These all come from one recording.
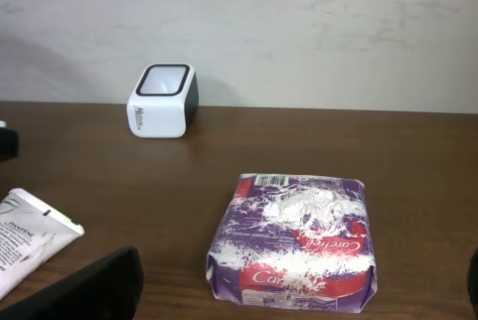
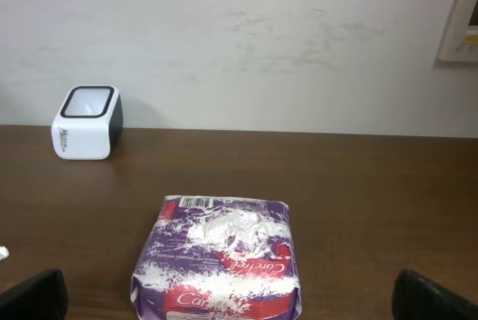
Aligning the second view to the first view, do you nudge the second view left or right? right
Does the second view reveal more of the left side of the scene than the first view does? no
